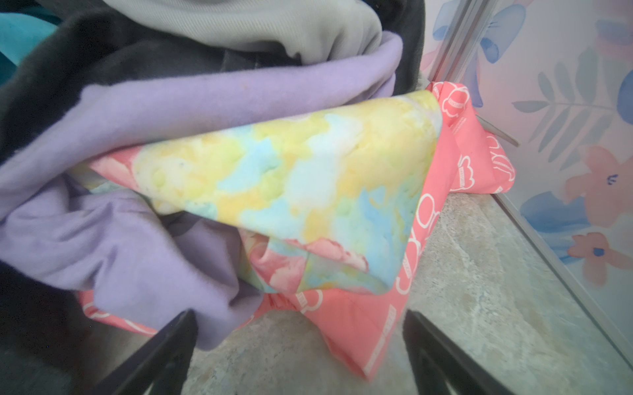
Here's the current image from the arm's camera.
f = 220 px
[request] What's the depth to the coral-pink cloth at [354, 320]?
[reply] Measured from the camera, the coral-pink cloth at [354, 320] is 5.0 inches away.
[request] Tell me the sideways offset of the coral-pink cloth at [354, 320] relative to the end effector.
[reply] Lining my fingers up with the coral-pink cloth at [354, 320] takes a sideways move of 1.3 inches to the right.
